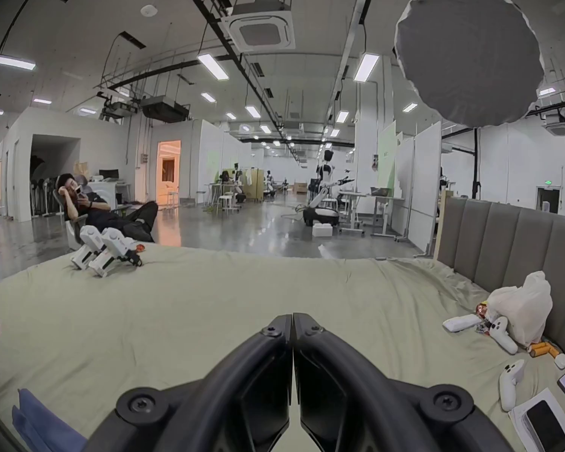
**Question:** Please report the distance between the lens and pixel (203, 112).
**Answer:** 22.2 ft.

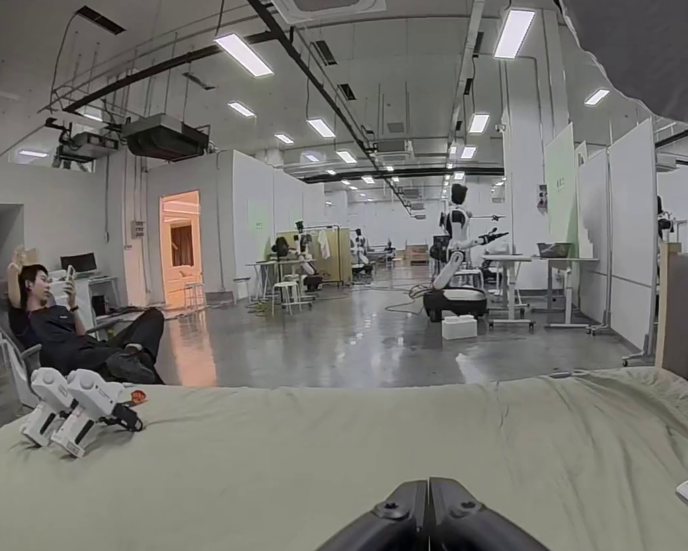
**Question:** Please report the distance between the lens and pixel (508, 351).
**Answer:** 9.2 ft.

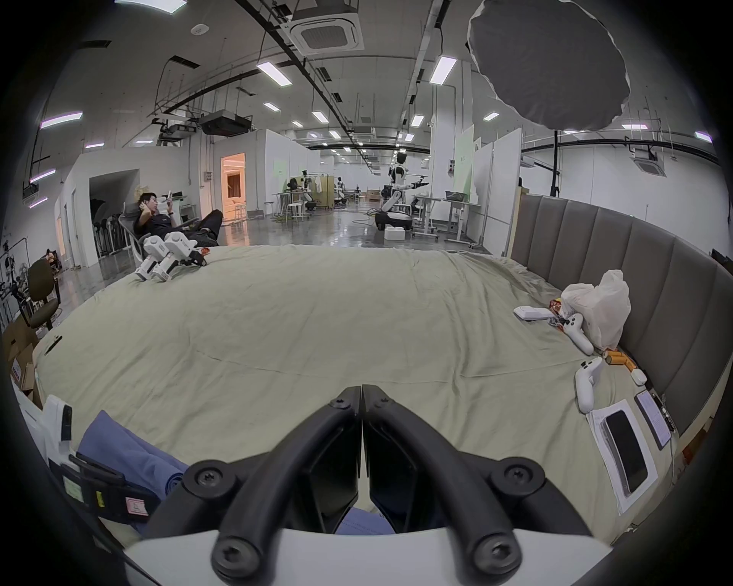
**Question:** Please report the distance between the lens and pixel (526, 290).
**Answer:** 1.9 ft.

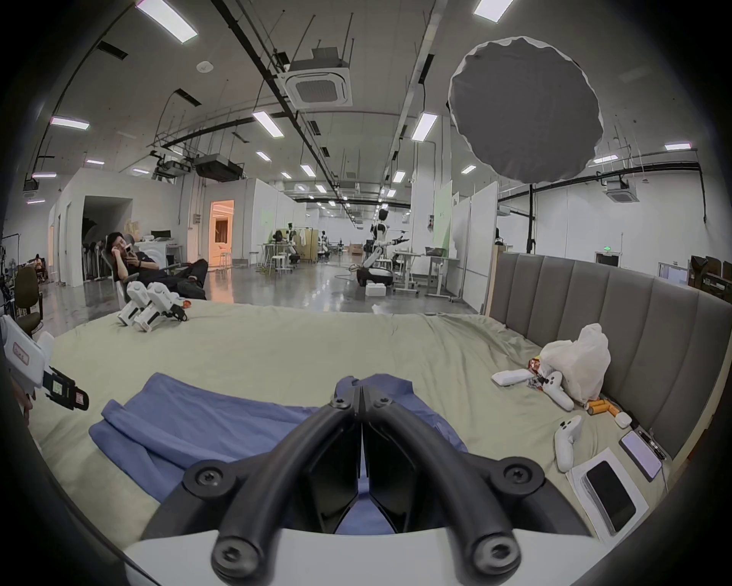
**Question:** Please report the distance between the lens and pixel (328, 379).
**Answer:** 1.6 ft.

